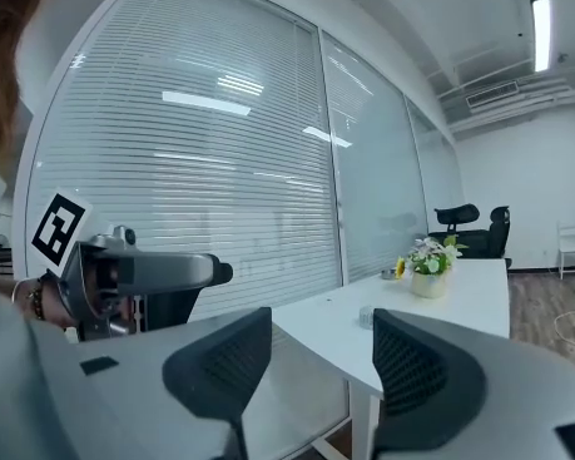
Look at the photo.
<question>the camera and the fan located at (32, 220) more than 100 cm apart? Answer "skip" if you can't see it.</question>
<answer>skip</answer>
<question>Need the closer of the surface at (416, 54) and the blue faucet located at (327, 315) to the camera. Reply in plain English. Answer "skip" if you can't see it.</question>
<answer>skip</answer>
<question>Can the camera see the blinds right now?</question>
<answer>yes</answer>
